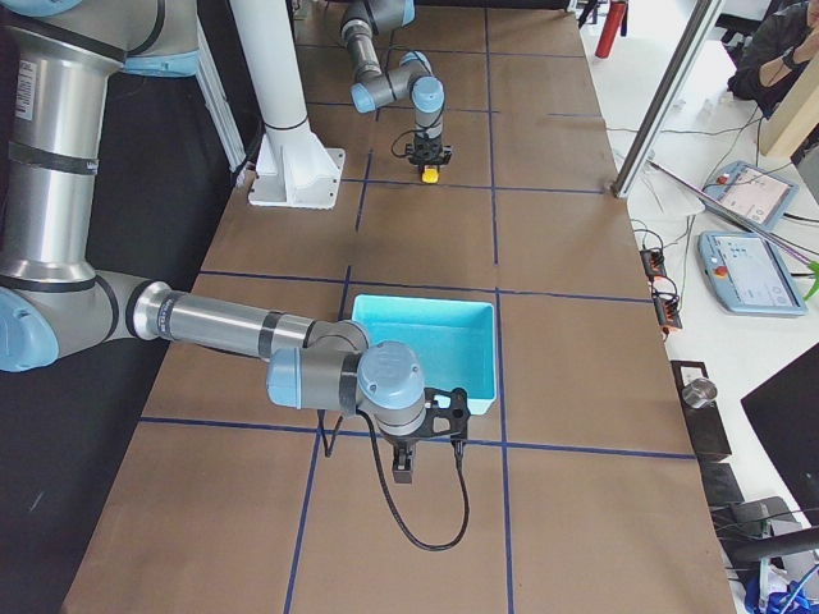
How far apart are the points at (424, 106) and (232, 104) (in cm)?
53.0
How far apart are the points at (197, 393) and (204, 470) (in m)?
0.179
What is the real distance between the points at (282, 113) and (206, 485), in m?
0.912
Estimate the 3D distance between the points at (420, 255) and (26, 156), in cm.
89.6
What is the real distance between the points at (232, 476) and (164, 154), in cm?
81.9
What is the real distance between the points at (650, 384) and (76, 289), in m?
1.114
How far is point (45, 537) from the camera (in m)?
0.912
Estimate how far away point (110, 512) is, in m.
0.930
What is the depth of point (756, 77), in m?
1.830
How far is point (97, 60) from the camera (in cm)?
55.0
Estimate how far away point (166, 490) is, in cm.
95.5
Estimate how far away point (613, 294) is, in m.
1.229
